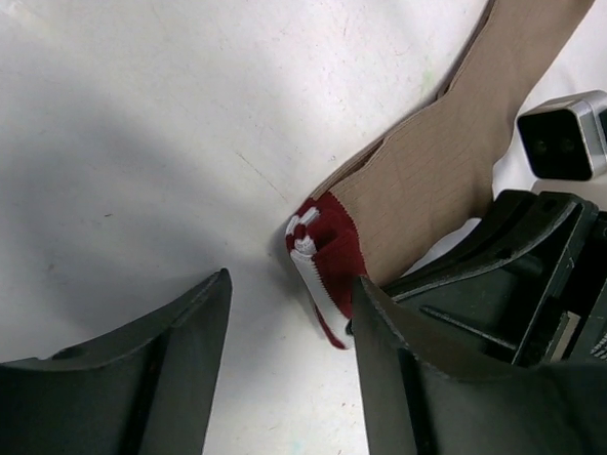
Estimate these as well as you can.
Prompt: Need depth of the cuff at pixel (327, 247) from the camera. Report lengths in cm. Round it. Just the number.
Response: 15

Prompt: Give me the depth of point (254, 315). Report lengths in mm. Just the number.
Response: 169

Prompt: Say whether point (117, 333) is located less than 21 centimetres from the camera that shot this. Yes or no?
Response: yes

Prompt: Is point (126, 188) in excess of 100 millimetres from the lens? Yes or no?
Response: yes

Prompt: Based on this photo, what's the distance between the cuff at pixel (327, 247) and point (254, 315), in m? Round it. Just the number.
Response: 0.05

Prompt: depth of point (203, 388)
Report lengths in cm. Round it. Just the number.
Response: 11

